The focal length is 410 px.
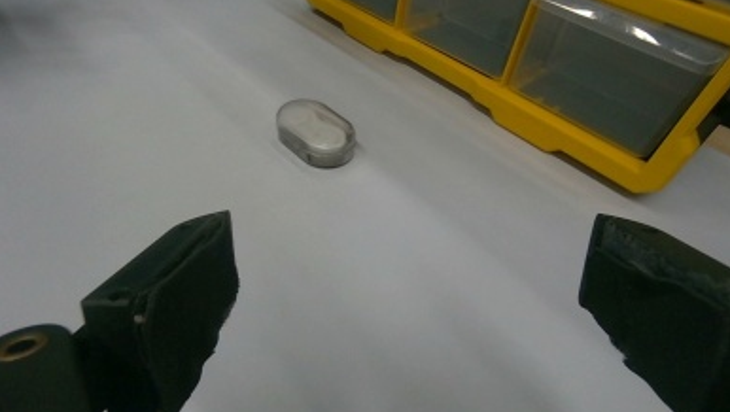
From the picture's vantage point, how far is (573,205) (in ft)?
0.94

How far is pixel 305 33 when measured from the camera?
427 mm

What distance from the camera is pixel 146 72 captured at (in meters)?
0.35

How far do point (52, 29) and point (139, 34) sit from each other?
0.08 meters

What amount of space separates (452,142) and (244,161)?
0.16 metres

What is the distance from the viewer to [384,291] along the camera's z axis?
0.22 metres

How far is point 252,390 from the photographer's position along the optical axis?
0.594ft

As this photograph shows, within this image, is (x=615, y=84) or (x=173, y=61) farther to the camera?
(x=173, y=61)

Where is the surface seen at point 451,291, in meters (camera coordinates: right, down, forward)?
(0.048, 0.048, 0.227)

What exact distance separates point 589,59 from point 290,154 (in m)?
0.21

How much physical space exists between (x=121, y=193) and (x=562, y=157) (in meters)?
0.31

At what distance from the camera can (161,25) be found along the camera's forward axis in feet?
1.35

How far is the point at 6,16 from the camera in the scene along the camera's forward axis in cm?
39.5

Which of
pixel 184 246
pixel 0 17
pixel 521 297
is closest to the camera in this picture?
pixel 184 246

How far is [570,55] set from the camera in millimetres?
285

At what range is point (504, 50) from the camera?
32.1cm

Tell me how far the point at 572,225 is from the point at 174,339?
0.26 metres

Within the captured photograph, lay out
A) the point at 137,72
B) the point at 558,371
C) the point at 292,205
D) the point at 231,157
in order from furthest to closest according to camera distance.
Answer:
1. the point at 137,72
2. the point at 231,157
3. the point at 292,205
4. the point at 558,371

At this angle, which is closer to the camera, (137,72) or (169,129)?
(169,129)

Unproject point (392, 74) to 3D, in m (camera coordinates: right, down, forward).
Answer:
(0.026, -0.122, 0.383)

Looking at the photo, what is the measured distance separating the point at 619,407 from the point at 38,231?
0.32m

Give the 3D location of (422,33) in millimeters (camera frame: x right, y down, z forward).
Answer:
(52, -156, 373)

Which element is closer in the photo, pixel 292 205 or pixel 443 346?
pixel 443 346
